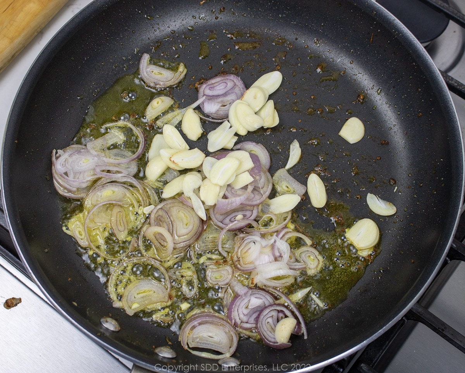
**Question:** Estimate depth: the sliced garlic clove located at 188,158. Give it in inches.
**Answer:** Relative to the camera, the sliced garlic clove located at 188,158 sits at a depth of 11.4 in.

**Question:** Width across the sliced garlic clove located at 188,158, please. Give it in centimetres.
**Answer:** The estimated width of the sliced garlic clove located at 188,158 is 1.2 cm.

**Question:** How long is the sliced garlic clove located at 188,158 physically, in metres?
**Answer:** In real life, the sliced garlic clove located at 188,158 is about 0.023 m long.

